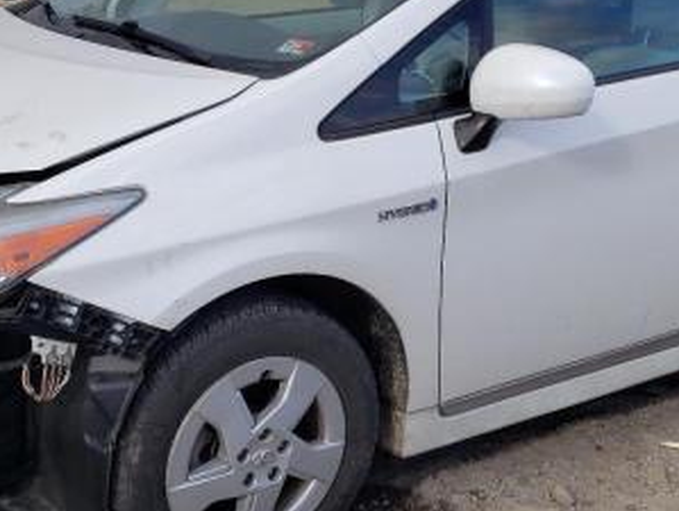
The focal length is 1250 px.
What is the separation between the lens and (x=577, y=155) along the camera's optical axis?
3.28 metres

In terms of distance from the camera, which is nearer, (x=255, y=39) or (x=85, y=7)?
(x=255, y=39)

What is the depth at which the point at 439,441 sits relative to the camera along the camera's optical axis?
130 inches

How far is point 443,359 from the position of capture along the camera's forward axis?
10.4 feet

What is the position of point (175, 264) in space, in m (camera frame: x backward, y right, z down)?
(-2.64, -0.35, 0.02)

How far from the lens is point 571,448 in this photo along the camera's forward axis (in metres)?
3.86

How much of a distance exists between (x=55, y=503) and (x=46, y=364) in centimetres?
34

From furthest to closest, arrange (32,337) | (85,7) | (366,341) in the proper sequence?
(85,7) → (366,341) → (32,337)

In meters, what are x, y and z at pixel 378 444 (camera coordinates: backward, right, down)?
(-3.33, 0.10, 0.50)

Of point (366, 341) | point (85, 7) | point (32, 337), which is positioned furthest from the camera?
point (85, 7)

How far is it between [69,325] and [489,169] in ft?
3.72

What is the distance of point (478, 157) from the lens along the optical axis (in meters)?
3.09

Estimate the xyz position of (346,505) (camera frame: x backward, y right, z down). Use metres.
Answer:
(-3.14, 0.02, 0.63)

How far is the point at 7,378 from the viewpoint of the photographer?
8.73 feet

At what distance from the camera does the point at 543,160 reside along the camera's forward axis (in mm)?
3203

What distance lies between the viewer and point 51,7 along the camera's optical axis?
3.91m

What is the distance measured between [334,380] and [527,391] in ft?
2.34

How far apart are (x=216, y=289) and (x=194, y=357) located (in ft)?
0.51

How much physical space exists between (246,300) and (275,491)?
1.59 feet

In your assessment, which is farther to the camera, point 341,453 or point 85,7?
point 85,7

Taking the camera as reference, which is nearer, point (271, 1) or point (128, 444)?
point (128, 444)

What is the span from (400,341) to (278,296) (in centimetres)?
38

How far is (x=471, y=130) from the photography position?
121 inches
